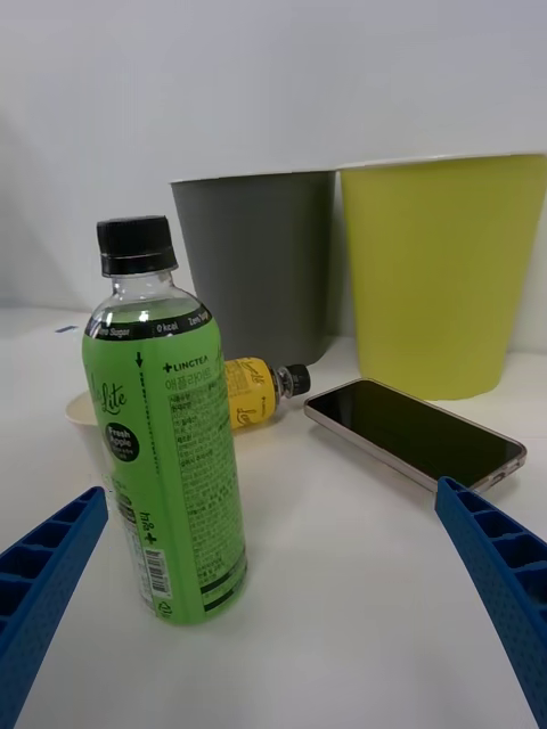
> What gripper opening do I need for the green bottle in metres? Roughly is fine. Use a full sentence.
For the green bottle, the width is 0.06 m.
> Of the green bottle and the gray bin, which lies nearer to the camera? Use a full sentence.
In the comparison between the green bottle and the gray bin, the closer to the camera is the green bottle.
